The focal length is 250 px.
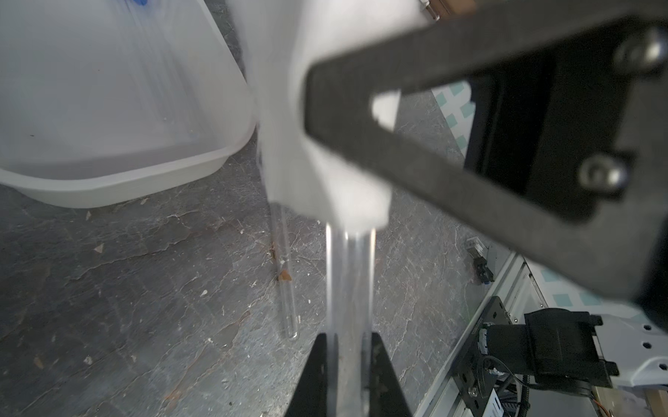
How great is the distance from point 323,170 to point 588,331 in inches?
16.14

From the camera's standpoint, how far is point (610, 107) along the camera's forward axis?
4.7 cm

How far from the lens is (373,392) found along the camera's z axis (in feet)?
0.222

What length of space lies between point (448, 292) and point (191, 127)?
1.321ft

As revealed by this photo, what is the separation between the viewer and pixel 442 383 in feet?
1.056

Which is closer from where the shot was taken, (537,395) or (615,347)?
(615,347)

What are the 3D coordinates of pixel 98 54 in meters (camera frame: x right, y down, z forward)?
(-0.201, -0.124, 0.222)

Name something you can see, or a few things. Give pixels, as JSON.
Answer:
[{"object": "clear test tube", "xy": [349, 284]}]

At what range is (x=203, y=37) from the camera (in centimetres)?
23.6

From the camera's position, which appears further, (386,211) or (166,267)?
(166,267)

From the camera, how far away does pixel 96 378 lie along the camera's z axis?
16.4 cm

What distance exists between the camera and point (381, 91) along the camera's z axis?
0.172 ft

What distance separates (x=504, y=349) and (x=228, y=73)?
18.46 inches

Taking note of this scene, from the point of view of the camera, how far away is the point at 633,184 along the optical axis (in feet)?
0.153

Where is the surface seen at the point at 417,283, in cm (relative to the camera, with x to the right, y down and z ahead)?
(12.2, 10.2, 35.6)

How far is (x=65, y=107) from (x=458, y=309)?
50.0cm

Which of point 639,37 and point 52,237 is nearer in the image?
point 639,37

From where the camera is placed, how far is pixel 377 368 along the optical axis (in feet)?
0.243
